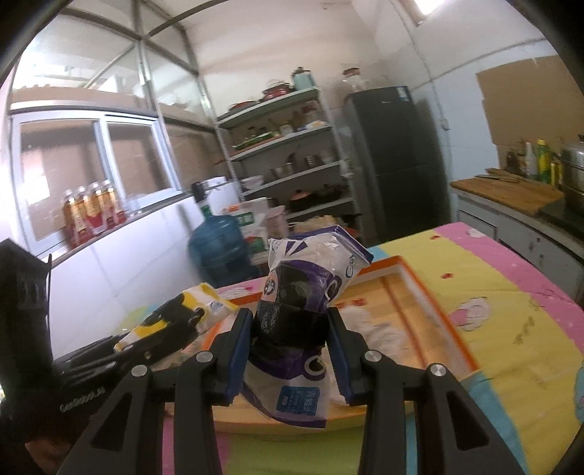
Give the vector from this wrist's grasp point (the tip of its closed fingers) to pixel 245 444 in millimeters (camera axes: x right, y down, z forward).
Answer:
(-44, 146, 27)

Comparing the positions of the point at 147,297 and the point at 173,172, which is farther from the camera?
the point at 173,172

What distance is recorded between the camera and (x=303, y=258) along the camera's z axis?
11.5 cm

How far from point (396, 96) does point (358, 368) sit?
199.1 cm

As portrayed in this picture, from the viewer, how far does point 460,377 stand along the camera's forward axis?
135 millimetres

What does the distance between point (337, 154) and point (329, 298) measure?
87.57 inches

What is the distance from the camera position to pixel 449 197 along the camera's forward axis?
1663 millimetres

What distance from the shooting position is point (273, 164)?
213.9 cm

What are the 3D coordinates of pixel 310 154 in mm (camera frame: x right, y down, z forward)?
(211, -1015, 2077)

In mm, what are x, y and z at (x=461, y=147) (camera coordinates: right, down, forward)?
(1343, -844, 1210)

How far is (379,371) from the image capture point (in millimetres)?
67

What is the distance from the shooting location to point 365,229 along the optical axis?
7.297ft

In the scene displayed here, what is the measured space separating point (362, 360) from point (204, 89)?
8.996 feet

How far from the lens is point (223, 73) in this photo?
5.798 ft

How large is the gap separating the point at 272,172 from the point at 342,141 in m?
0.760

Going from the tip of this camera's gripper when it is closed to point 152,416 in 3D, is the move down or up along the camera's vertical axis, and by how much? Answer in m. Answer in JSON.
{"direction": "down", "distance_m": 0.018}

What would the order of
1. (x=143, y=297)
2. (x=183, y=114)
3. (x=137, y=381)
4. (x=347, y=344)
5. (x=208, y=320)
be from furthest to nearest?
(x=183, y=114) → (x=143, y=297) → (x=208, y=320) → (x=347, y=344) → (x=137, y=381)

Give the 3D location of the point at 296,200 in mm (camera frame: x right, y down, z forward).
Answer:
(62, -502, 1992)

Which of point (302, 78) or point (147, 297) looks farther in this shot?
point (302, 78)

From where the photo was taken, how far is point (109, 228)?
1.923 ft

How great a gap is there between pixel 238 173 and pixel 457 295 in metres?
2.132

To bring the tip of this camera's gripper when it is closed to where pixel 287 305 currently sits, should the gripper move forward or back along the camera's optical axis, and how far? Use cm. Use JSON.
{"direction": "back", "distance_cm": 2.4}

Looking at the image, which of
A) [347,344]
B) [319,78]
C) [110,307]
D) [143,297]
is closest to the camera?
[347,344]

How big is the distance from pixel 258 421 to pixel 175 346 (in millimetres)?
122

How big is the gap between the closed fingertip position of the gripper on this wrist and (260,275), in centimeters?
106.7

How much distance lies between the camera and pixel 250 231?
55.58 inches

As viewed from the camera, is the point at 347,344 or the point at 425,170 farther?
the point at 425,170
